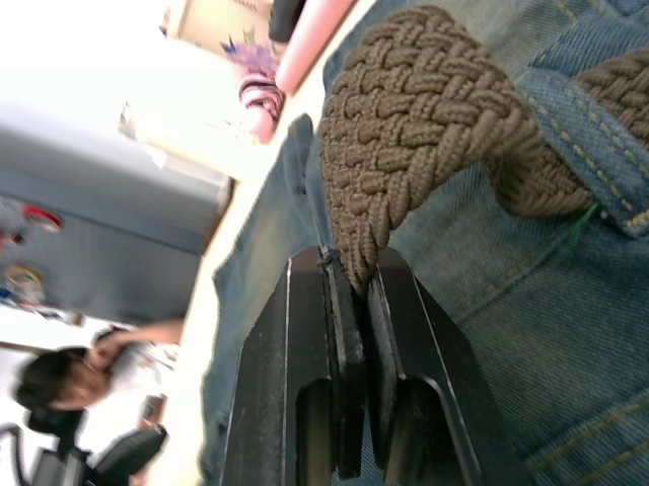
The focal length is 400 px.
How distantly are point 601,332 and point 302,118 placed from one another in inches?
15.79

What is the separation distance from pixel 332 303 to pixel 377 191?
0.072 feet

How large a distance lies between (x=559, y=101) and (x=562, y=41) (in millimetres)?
52

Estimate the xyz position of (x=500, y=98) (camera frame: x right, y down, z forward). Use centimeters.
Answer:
(3.0, -2.3, 6.7)

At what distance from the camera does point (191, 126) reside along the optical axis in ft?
2.09

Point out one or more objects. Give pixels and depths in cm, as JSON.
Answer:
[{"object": "belt", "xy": [406, 110], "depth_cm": 7.3}]

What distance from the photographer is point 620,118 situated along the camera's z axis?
0.08 metres

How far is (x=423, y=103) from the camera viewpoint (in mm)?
71

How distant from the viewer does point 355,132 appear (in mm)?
79

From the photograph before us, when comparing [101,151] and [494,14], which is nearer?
[494,14]

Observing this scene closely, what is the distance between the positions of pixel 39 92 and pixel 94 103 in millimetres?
117

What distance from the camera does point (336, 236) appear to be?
0.264ft

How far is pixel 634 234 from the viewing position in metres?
0.08

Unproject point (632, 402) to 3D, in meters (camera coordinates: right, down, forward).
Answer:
(0.063, 0.034, 0.080)

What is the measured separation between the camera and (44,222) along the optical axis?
956mm

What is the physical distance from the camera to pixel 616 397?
82 mm

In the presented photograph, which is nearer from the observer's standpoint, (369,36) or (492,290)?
(369,36)

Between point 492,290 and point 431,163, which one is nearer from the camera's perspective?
point 431,163
